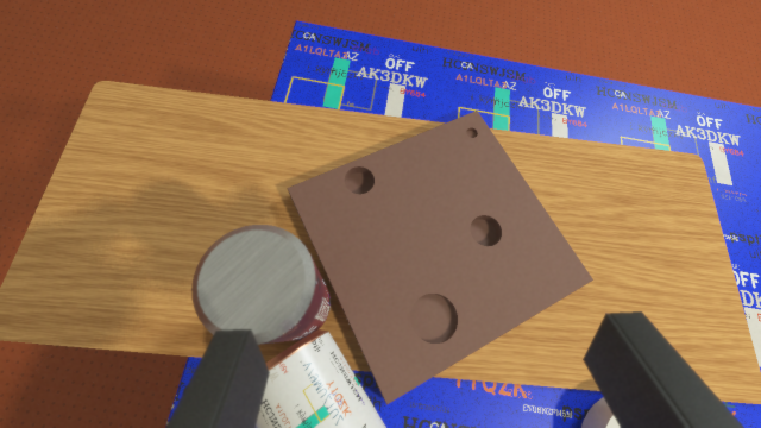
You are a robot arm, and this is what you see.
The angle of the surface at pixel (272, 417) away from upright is 61°.
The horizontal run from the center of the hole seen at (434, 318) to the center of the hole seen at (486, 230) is 0.087 m.
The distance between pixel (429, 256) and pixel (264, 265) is 0.158 m.
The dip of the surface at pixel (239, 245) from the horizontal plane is 0°.
